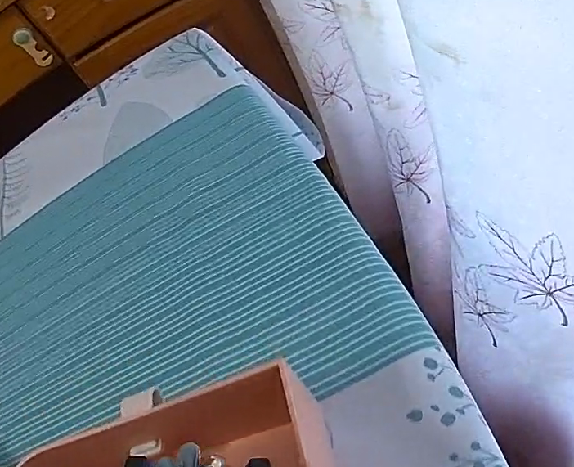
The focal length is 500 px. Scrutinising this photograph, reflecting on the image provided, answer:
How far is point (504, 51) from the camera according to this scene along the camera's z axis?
8.30 inches

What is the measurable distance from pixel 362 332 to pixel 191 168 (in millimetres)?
161

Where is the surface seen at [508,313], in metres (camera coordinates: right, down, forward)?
(0.187, 0.056, 0.388)

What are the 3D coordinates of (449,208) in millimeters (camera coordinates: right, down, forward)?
(126, -23, 377)

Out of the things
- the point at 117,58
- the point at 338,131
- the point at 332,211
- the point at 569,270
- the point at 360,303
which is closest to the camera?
the point at 360,303

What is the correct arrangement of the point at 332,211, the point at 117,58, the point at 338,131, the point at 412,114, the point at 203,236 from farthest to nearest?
1. the point at 117,58
2. the point at 338,131
3. the point at 412,114
4. the point at 203,236
5. the point at 332,211

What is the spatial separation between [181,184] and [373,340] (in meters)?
0.161

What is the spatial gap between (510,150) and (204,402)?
212 millimetres

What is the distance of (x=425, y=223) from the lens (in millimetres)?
585

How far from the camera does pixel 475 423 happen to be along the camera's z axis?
0.167 meters

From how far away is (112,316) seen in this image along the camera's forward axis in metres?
0.257

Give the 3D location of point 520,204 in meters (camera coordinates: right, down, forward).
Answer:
(0.144, -0.024, 0.288)

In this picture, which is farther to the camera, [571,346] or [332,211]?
[571,346]

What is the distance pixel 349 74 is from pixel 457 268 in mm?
328

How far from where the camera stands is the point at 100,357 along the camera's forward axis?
244 mm

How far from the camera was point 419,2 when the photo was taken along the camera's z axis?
229mm

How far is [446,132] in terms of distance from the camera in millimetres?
307

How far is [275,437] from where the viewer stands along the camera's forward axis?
0.186 metres

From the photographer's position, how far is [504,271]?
1.155 ft

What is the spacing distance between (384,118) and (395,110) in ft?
0.071

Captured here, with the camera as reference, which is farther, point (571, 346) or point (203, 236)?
point (571, 346)

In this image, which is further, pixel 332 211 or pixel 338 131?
pixel 338 131

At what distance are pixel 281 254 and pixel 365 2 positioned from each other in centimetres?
26.9
